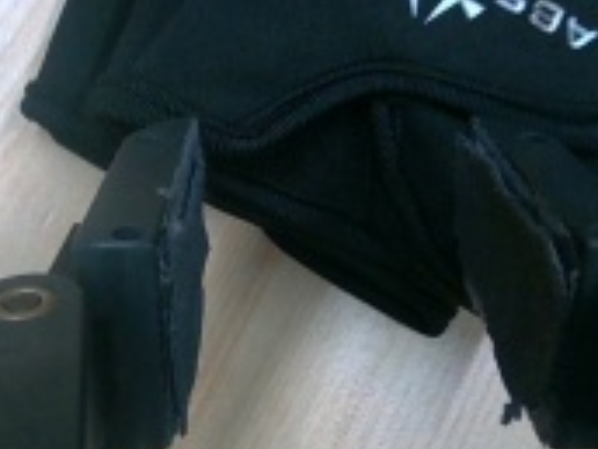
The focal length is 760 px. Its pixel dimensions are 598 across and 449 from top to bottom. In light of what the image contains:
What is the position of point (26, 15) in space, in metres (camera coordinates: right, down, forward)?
(-0.048, -0.037, 0.131)

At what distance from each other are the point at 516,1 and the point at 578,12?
12mm

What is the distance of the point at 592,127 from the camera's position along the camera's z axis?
120mm

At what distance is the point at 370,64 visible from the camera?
0.391 ft

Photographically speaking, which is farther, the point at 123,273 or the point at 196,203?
the point at 196,203

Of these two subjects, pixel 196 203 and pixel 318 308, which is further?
pixel 318 308

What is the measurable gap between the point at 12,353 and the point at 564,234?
0.055 meters

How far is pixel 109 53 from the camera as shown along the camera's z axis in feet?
0.392

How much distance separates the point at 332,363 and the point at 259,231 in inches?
1.11

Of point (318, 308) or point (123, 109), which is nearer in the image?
point (123, 109)

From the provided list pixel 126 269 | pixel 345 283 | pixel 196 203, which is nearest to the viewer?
pixel 126 269

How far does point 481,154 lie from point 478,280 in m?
0.017

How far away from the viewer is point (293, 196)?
0.400 feet

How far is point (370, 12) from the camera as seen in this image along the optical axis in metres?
0.120

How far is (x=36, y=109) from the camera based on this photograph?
12.0 centimetres

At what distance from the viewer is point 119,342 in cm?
7.9

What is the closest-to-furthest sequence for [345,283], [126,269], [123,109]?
1. [126,269]
2. [123,109]
3. [345,283]

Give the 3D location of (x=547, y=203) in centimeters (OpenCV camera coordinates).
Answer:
(2.7, -0.2, 8.2)

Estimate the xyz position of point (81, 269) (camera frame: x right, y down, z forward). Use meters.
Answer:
(-0.022, 0.005, 0.076)

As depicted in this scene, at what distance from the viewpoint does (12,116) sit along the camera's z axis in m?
0.130

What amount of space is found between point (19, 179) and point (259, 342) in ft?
0.170

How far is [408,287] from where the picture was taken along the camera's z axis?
5.14 inches
